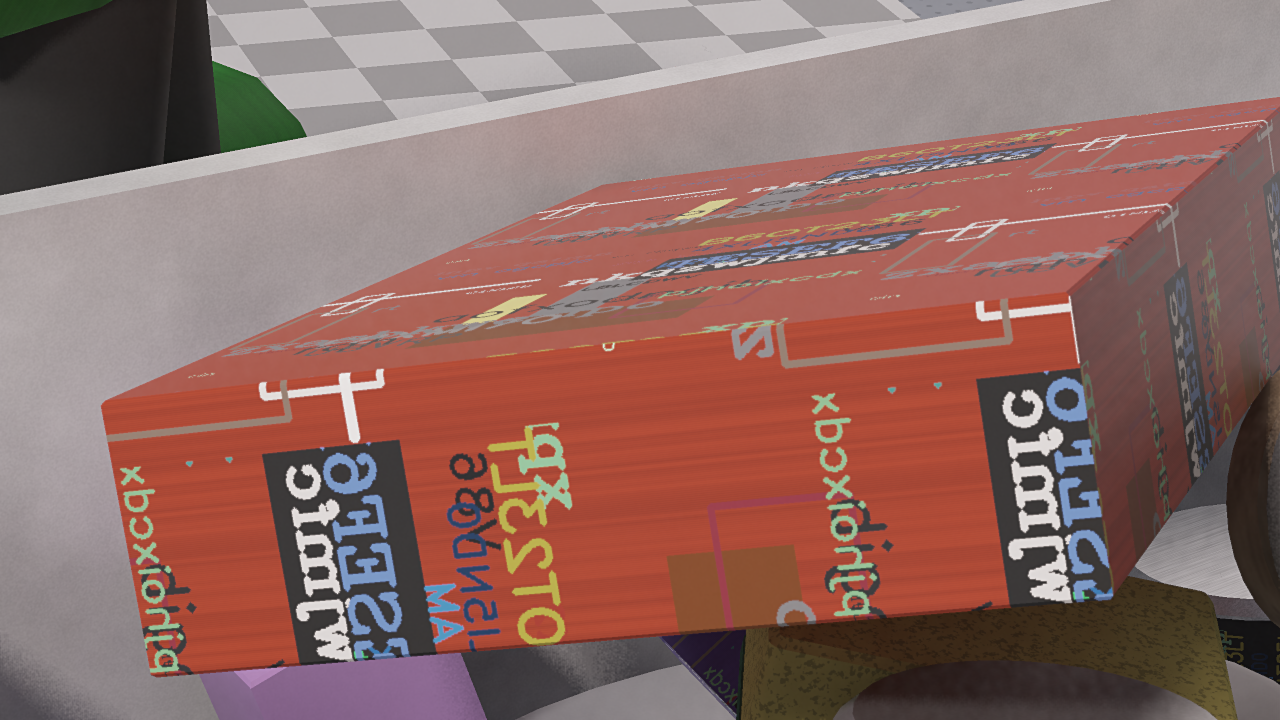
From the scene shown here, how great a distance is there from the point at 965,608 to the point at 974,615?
140mm

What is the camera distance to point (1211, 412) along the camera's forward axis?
2.392ft

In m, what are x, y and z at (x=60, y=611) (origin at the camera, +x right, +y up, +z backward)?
(-0.156, -0.068, -0.917)

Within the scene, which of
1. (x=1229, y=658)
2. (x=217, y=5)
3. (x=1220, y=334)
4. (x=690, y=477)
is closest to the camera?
(x=690, y=477)

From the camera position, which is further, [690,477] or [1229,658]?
[1229,658]

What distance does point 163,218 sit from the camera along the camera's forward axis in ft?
2.921

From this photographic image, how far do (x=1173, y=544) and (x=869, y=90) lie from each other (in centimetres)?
16.4

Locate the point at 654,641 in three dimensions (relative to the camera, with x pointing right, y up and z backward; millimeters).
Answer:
(4, -86, -1039)

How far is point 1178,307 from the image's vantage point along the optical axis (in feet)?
2.315

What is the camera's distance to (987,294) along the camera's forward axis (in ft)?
2.039

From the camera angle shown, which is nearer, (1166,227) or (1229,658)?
(1166,227)

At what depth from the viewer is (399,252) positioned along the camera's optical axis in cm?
93.5

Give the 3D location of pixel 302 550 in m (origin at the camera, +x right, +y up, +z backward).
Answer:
(-0.066, -0.037, -0.665)

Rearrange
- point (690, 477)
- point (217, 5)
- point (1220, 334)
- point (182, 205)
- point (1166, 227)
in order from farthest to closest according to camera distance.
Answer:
point (217, 5), point (182, 205), point (1220, 334), point (1166, 227), point (690, 477)

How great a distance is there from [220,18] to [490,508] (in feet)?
3.523

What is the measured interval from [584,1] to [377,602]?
109.2 cm

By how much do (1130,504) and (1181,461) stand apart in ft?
0.182

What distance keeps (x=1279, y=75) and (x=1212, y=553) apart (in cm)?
17.7

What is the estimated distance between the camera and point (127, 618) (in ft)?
3.051

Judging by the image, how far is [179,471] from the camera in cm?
67.0

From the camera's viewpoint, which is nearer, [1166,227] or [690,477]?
[690,477]

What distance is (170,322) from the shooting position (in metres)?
0.903

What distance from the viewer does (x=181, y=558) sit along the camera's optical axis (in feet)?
2.211
